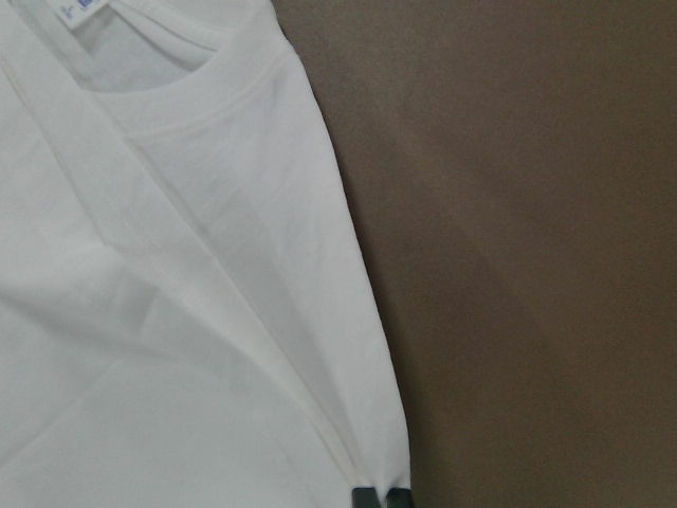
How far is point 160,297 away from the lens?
0.213 meters

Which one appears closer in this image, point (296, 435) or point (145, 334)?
point (296, 435)

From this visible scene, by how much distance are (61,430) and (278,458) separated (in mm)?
107

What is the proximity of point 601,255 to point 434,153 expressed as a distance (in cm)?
7.5

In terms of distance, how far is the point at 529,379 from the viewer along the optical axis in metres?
0.186

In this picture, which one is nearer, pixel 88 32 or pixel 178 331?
pixel 178 331

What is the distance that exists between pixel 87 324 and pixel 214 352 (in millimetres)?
64

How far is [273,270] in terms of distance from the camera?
0.682 feet

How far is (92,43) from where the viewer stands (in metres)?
0.234

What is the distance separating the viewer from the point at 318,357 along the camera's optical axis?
0.184 metres

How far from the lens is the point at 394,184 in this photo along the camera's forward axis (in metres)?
0.203

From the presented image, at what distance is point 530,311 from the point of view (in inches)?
7.40

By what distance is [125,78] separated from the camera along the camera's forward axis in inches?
9.10

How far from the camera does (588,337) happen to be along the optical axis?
0.601 feet

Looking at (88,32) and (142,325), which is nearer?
(142,325)

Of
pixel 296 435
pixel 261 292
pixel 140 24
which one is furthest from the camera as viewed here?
pixel 140 24

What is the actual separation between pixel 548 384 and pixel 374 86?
0.453 feet

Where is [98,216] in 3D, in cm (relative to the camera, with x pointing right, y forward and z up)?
(-11.2, 22.7, 1.7)

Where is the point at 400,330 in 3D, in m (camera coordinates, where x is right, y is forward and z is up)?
(0.024, 0.197, -0.032)

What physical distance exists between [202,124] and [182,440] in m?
0.140

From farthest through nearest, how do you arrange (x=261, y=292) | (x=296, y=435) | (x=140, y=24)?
(x=140, y=24)
(x=261, y=292)
(x=296, y=435)

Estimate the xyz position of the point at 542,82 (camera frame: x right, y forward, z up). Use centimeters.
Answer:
(8.0, 19.4, 6.8)
